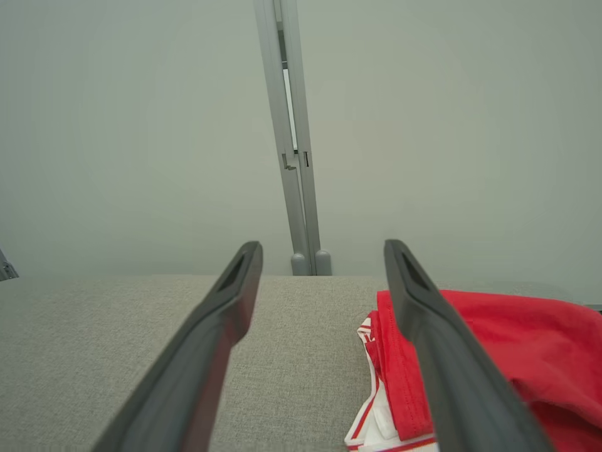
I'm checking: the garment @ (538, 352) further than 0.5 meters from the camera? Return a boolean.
false

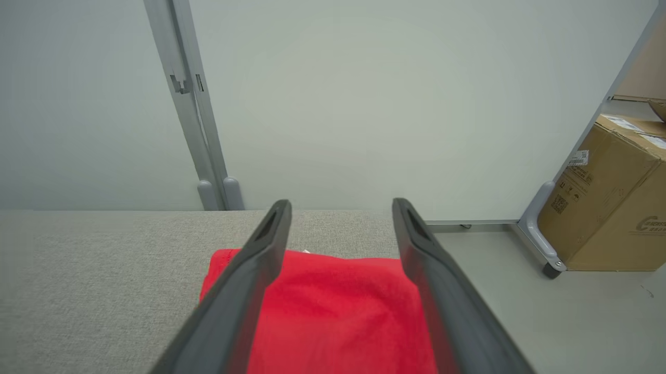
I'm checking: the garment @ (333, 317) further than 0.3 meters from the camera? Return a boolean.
false

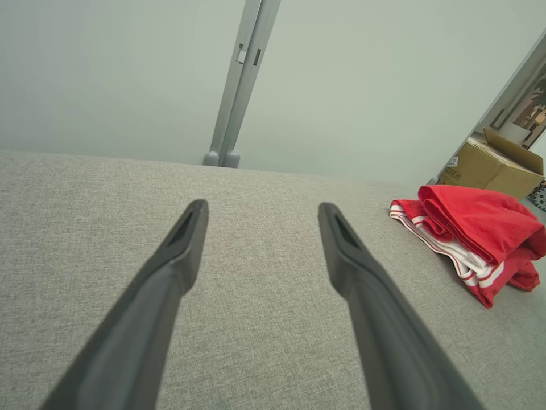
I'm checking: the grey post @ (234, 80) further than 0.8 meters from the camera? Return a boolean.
false

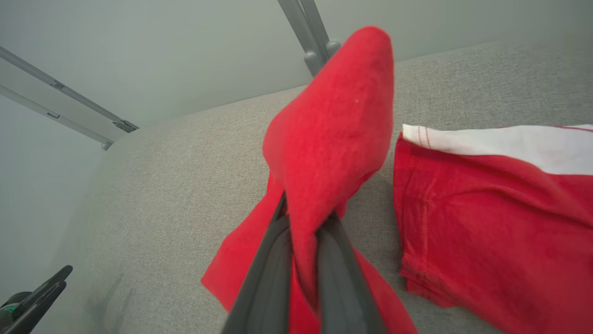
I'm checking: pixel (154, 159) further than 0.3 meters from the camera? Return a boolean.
true

